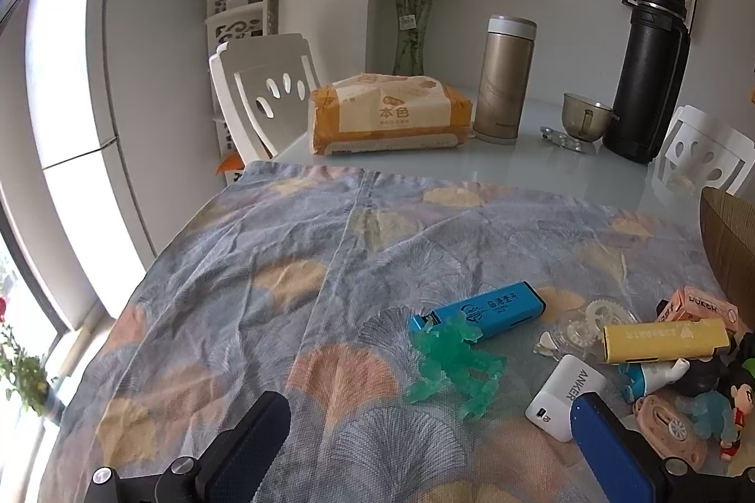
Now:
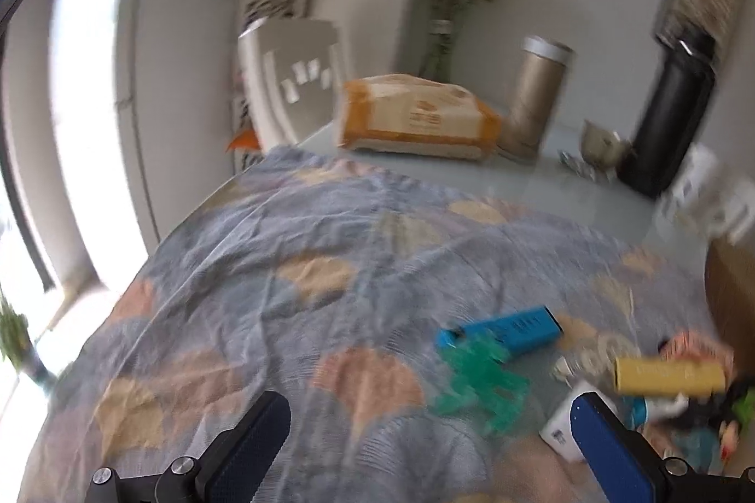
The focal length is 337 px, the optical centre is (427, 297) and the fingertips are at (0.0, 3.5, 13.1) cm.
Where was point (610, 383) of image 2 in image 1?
[601, 354]
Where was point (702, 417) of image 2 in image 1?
[707, 378]
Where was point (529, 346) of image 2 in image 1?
[508, 324]
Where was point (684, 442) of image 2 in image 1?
[690, 408]
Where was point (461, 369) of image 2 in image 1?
[431, 354]
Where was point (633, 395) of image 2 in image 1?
[627, 364]
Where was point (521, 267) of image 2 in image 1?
[500, 245]
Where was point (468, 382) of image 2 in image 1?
[439, 367]
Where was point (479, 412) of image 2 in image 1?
[455, 396]
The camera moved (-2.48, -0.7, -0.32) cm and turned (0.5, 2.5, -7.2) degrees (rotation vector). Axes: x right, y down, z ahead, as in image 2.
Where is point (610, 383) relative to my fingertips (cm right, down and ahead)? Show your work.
Same point in image 1: (601, 354)
Lens distortion: too large to triangulate
Depth by eye ≈ 17.5 cm
Right of the camera ≈ 10.9 cm
Down from the camera ≈ 5.1 cm
From the fingertips = (right, down, depth) - fingertips = (10.9, 5.1, 17.5) - (0.0, 3.5, 13.1) = (10.9, 1.6, 4.4) cm
If I closed now, would that point be between the fingertips? no
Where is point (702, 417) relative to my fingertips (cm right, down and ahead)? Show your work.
Same point in image 1: (707, 378)
Lens distortion: too large to triangulate
Depth by eye ≈ 14.3 cm
Right of the camera ≈ 16.6 cm
Down from the camera ≈ 7.3 cm
From the fingertips = (right, down, depth) - fingertips = (16.6, 7.3, 14.3) - (0.0, 3.5, 13.1) = (16.6, 3.8, 1.2) cm
If I closed now, would that point be between the fingertips? no
